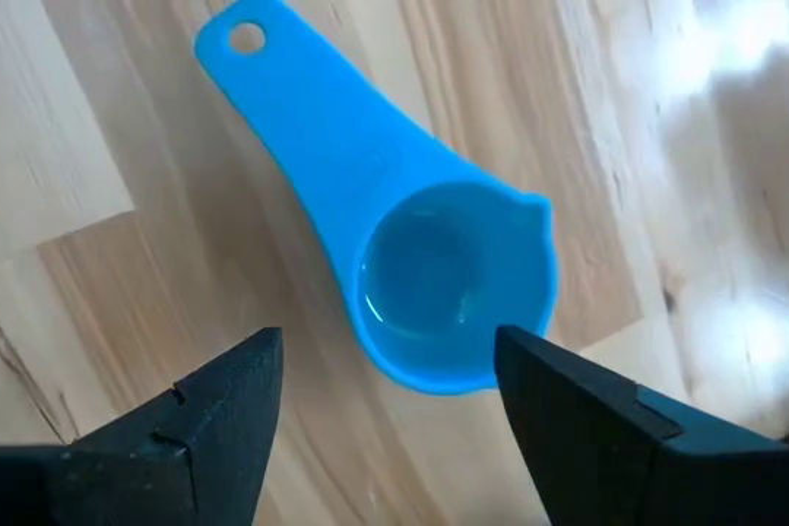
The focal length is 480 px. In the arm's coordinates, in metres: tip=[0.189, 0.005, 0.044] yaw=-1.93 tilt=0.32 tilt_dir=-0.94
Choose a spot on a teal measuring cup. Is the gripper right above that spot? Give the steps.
Teal measuring cup: pixel (436, 235)
Spot straight below the gripper: (369, 320)
Offset right in the image ~ 0.030 m
Offset up in the image ~ 0.023 m
Image right, in the arm's axes = (cos(yaw), sin(yaw)) = (cos(-1.93), sin(-1.93)) = (-0.352, -0.936)
Image up, in the arm's axes = (-sin(yaw), cos(yaw)) = (0.936, -0.352)
Move = offset right * image right + offset up * image up = 0.030 * (-0.352, -0.936) + 0.023 * (0.936, -0.352) = (0.011, -0.036) m
New position = tip + move = (0.189, 0.005) + (0.011, -0.036) = (0.200, -0.031) m
Distance to move = sqrt(0.011**2 + (-0.036)**2) = 0.038 m
Lined up (within 0.02 m)? 0.038 >= 0.02, so no
